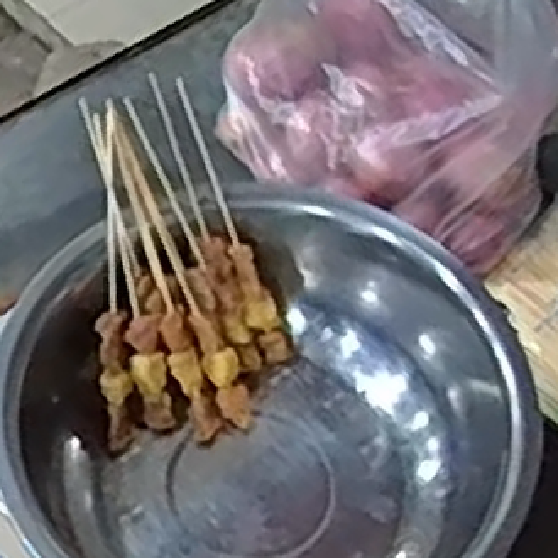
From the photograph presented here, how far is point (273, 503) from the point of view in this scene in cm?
76.5

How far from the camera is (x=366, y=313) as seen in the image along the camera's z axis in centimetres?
78.8

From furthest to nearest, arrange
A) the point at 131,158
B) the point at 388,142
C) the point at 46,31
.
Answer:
1. the point at 46,31
2. the point at 388,142
3. the point at 131,158

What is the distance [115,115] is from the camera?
27.97 inches

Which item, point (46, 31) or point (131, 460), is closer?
point (131, 460)

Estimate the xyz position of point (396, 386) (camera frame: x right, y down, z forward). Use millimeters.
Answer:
(75, 69, 787)

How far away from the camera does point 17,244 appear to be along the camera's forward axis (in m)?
0.872

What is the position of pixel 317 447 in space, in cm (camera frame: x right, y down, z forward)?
(2.4, 10.7, 78.3)

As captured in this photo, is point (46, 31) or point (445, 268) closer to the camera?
point (445, 268)

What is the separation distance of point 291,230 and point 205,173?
75mm

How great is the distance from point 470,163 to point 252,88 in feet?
0.553

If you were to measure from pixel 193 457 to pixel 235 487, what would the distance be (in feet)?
0.109

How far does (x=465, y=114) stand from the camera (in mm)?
756

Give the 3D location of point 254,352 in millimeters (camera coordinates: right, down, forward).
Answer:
(-16, 48, 792)

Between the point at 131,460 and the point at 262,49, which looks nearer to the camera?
the point at 131,460

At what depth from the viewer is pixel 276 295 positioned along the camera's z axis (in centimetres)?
80.1

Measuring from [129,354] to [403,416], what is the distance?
17.9cm

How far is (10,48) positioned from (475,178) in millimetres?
1547

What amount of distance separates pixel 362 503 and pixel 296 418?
6.8 centimetres

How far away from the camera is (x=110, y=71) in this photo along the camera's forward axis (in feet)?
3.194

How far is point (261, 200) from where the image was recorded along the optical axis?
2.527 ft

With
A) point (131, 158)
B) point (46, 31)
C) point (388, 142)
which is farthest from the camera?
point (46, 31)

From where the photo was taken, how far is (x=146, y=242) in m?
0.745
